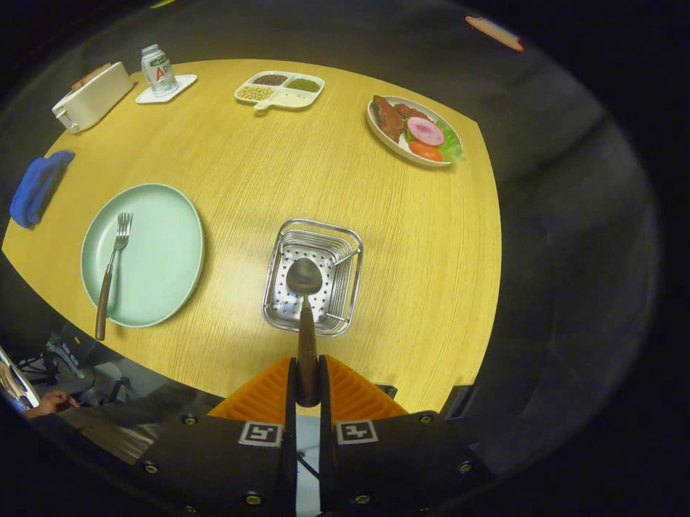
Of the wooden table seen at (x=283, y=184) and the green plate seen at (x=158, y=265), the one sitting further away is the wooden table.
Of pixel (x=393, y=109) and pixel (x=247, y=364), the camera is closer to pixel (x=247, y=364).
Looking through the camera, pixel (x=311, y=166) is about 335 millimetres away.
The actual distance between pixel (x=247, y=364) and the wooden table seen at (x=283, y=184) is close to 281 millimetres.
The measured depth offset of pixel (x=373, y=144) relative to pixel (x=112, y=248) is 155 millimetres.
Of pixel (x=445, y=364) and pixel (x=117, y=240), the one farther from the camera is pixel (x=445, y=364).
